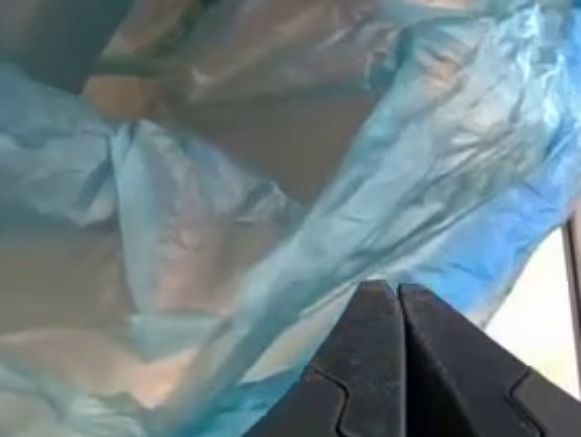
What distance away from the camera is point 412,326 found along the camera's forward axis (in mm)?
86

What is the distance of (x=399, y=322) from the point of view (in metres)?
0.087

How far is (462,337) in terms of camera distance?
0.267 feet

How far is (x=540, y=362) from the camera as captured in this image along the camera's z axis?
502mm

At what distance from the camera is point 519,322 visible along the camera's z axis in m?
0.510

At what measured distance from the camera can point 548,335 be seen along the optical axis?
0.518 m

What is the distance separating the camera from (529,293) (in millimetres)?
530

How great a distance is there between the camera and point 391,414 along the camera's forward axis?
64 millimetres

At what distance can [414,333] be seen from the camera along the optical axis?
3.30 inches
